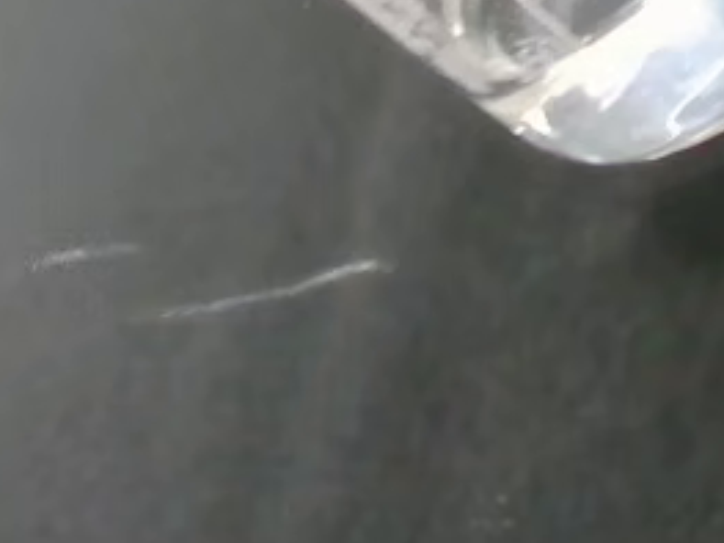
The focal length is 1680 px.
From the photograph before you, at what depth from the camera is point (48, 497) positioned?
254 mm

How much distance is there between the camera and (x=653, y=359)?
0.527 feet

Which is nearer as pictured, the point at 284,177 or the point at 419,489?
the point at 419,489

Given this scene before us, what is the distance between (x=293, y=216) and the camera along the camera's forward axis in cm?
24.0

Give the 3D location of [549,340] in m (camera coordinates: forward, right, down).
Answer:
(0.176, 0.020, 0.007)

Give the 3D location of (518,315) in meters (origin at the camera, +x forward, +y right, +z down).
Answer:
(0.182, 0.017, 0.005)

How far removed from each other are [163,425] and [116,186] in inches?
3.00

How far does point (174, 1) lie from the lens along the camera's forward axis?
0.330 meters

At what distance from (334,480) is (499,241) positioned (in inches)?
1.32

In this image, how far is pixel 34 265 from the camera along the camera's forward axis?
0.314m

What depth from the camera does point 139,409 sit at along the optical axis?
0.246m

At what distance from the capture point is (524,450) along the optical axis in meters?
0.169

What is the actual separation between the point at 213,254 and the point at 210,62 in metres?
0.056

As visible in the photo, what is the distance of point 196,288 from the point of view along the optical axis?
0.827 feet

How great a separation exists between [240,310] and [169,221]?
4.2 centimetres

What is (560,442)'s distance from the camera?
16.5 centimetres

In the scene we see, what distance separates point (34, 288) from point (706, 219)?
17.0 centimetres

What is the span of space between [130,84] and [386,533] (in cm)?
16.5

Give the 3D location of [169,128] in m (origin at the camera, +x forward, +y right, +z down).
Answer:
(0.297, -0.034, -0.025)
